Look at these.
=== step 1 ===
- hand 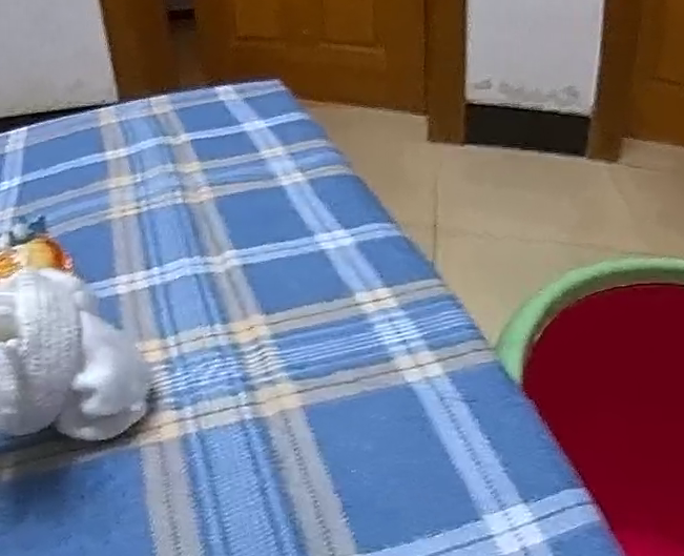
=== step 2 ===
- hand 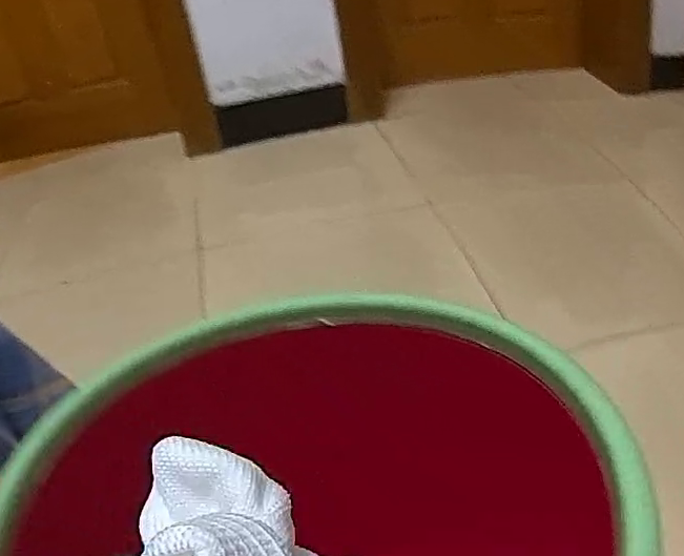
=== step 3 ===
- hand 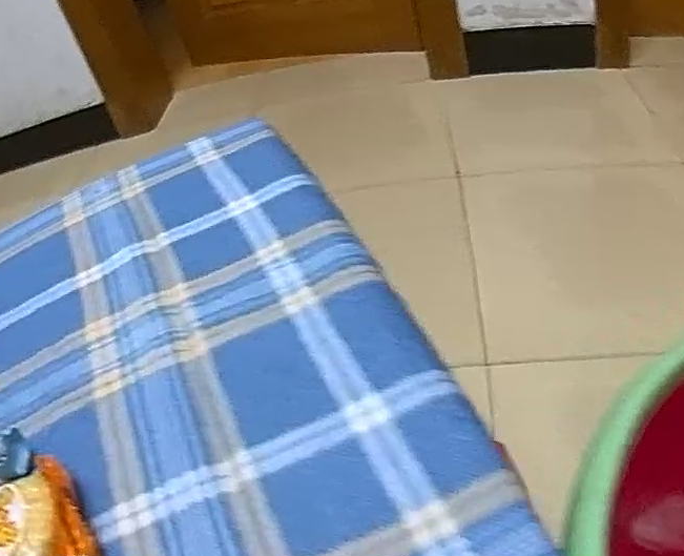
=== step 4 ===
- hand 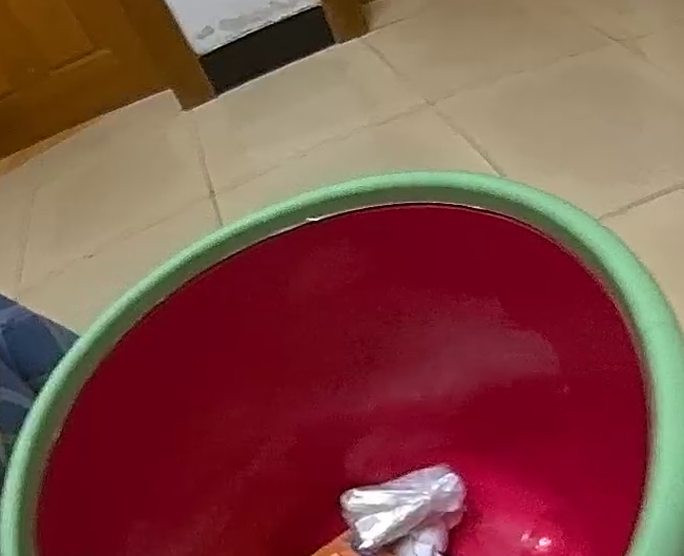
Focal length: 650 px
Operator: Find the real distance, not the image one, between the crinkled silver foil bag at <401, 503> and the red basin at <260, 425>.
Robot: about 10.2 cm
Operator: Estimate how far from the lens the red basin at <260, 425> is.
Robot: about 34.0 cm
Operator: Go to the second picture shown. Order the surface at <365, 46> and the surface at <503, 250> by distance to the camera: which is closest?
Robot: the surface at <503, 250>
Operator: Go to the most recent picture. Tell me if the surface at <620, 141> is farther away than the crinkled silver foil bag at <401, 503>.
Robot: yes
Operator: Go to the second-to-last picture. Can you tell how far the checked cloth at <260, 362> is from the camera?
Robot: about 24.1 cm
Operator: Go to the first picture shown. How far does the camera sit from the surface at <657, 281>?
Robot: about 31.9 cm
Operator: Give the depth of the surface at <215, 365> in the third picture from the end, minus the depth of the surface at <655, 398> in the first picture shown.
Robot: -5.9 cm
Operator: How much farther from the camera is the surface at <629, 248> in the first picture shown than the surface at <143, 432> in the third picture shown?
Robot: 112.4 cm
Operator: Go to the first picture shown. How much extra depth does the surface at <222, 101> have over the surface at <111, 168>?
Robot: about 8.5 cm
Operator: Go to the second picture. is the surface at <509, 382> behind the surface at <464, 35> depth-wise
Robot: no
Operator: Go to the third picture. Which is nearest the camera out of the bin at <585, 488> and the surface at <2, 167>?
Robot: the bin at <585, 488>
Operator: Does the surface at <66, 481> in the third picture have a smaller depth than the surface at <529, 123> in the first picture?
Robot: yes
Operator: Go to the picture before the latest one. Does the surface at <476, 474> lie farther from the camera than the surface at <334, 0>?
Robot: no
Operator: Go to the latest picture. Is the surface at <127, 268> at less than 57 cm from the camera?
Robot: no
